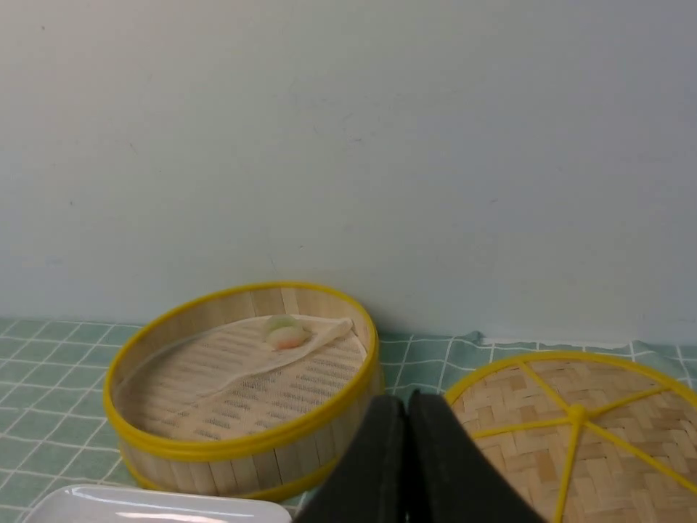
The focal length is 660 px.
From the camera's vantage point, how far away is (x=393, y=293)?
28.70 inches

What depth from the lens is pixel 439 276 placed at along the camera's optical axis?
699 millimetres

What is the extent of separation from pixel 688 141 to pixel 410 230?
0.269 m

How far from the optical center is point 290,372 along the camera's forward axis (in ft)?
2.200

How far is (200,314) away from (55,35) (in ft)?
1.042

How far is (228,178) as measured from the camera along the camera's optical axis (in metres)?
0.709

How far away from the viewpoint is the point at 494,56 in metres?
0.566

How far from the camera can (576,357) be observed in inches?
25.36

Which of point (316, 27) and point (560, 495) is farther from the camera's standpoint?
point (316, 27)

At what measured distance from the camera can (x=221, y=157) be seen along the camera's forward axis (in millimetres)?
697

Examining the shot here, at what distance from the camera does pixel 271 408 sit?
62.7 centimetres

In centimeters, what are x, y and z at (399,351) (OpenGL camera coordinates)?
(5.7, -9.9, -72.4)

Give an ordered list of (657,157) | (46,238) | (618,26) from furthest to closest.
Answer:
(46,238), (657,157), (618,26)

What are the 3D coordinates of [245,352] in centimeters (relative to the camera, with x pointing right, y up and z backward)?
(-11.1, -9.8, -71.4)

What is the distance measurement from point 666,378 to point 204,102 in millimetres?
516

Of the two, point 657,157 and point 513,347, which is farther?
point 513,347

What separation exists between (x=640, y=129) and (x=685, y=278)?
161mm

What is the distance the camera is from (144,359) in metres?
0.703

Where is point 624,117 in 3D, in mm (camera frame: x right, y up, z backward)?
(238, 125, -562)

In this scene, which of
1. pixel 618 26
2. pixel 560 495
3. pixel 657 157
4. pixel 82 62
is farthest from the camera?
pixel 82 62

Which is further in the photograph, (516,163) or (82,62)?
(82,62)

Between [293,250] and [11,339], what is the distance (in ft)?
1.353

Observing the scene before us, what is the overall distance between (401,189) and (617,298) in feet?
0.801
